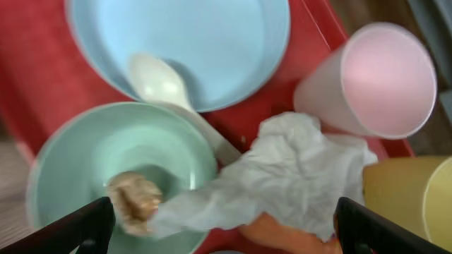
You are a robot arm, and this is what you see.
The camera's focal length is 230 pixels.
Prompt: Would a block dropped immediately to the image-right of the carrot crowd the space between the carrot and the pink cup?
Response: yes

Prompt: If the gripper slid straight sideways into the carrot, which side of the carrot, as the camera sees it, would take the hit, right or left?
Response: left

